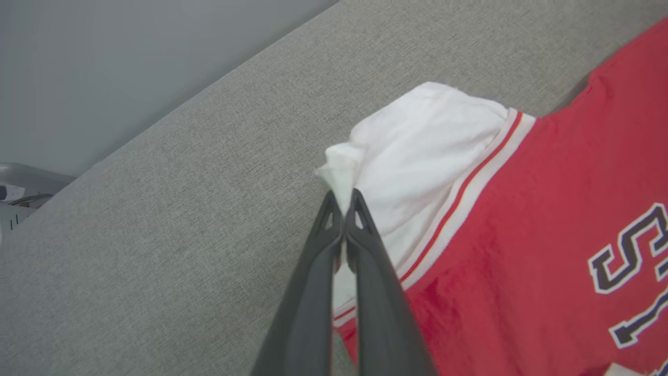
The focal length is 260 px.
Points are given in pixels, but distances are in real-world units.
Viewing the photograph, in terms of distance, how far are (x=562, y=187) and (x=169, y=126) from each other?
0.951 ft

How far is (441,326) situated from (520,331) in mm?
44

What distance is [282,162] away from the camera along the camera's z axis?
0.179m

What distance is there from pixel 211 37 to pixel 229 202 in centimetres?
31.6

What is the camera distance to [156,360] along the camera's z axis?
0.494ft

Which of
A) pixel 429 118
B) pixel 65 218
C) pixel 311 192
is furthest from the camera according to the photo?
pixel 65 218

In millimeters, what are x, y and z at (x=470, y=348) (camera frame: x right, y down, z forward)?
(74, 93, 135)

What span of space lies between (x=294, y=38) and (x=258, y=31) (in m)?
0.218

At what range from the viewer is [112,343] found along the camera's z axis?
15.6 cm

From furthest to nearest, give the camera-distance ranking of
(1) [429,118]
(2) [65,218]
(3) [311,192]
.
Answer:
(2) [65,218] → (3) [311,192] → (1) [429,118]

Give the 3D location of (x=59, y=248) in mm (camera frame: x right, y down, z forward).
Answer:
(-211, 54, 183)

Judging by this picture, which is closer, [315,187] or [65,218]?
[315,187]

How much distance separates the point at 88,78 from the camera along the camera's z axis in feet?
1.065

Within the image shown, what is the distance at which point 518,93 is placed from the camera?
0.580 ft

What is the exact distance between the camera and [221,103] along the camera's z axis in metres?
0.208

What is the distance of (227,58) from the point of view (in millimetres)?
405

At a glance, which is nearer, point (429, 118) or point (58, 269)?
point (429, 118)

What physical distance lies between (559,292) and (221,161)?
0.231 m

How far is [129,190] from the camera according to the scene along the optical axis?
0.190m

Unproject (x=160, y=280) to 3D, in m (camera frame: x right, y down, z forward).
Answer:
(-0.115, 0.067, 0.164)

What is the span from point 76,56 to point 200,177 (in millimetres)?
290

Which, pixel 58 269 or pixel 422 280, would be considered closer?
pixel 422 280

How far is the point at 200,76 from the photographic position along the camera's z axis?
0.410 m
